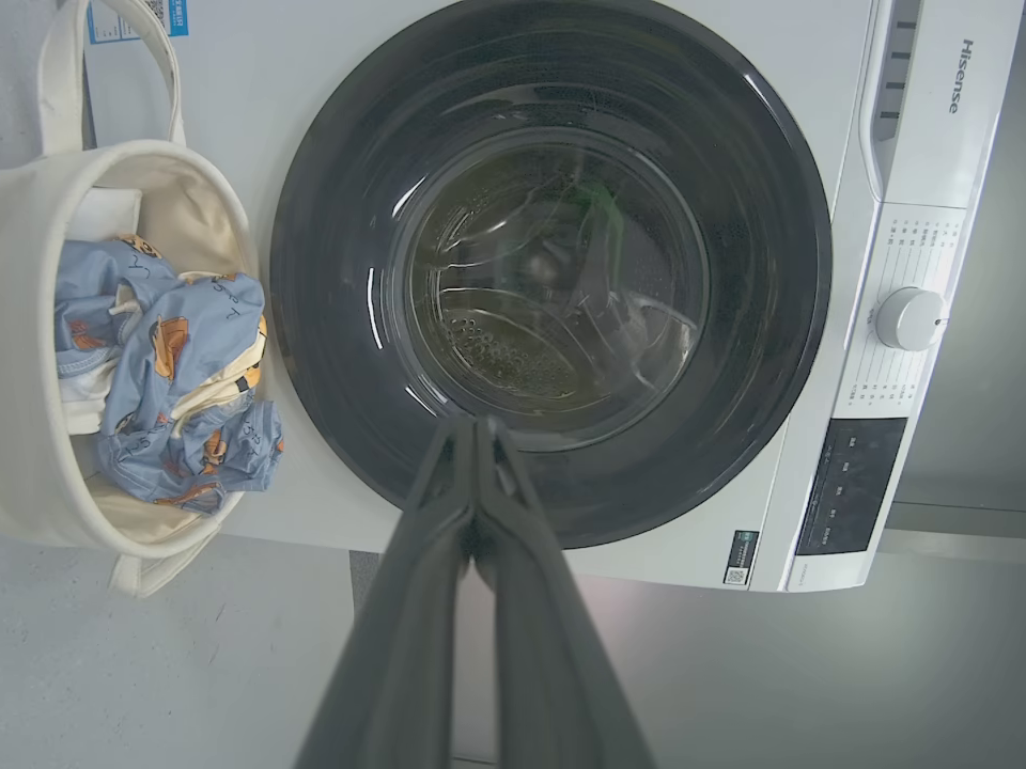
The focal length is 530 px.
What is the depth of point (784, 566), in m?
0.565
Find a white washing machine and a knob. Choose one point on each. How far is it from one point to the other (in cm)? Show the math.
White washing machine: pixel (611, 204), depth: about 48.8 cm
Knob: pixel (911, 324), depth: about 46.9 cm
Offset across the image: about 29.3 cm
Depth offset = 48.8 - 46.9 = 1.9 cm
Total distance = sqrt(offset across the image^2 + depth offset^2) = sqrt(29.3^2 + 1.9^2) = 29.4 cm
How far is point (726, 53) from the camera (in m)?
0.392
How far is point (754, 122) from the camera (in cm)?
41.1
